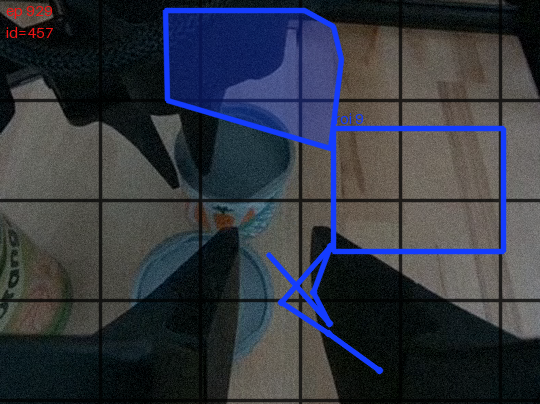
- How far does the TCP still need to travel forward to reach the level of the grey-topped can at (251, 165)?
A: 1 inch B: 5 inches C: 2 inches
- B
